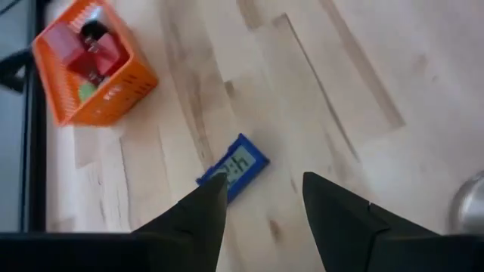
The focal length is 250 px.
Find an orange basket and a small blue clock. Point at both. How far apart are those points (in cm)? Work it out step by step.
Orange basket: pixel (113, 98), depth ≈ 26.2 cm
Small blue clock: pixel (235, 168), depth ≈ 21.6 cm
Difference in the image plane ≈ 14.9 cm
Depth difference = 26.2 - 21.6 = 4.6 cm
Straight-line distance = sqrt(difference in the image plane^2 + depth difference^2) = sqrt(14.9^2 + 4.6^2) = 15.6 cm
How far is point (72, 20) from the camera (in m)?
0.29
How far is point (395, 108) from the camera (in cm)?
19.4
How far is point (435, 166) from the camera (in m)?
0.17
